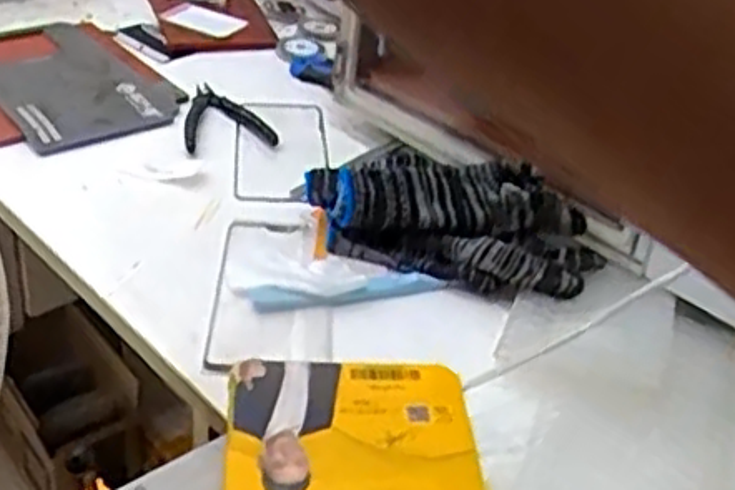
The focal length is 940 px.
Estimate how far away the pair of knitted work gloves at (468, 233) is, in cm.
63.3
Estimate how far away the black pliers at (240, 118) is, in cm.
79.3
